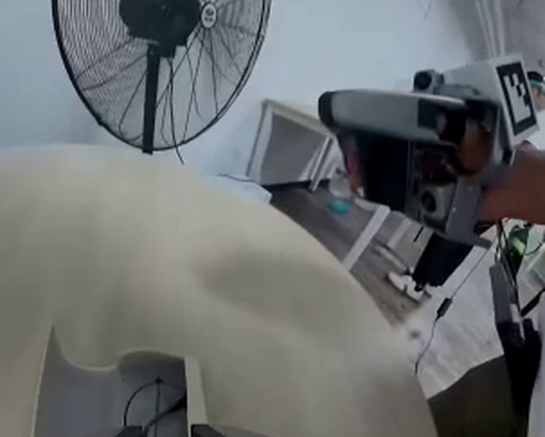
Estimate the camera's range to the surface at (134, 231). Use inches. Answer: I'd estimate 11.9 in.
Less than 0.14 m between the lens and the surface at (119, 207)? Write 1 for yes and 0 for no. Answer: 0
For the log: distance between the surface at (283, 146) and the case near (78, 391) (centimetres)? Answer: About 212.1 cm.
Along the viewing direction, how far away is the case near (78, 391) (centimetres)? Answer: The depth is 13.3 cm.
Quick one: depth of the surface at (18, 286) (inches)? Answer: It's about 6.8 in away.
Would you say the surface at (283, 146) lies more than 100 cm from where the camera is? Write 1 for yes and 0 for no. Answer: 1
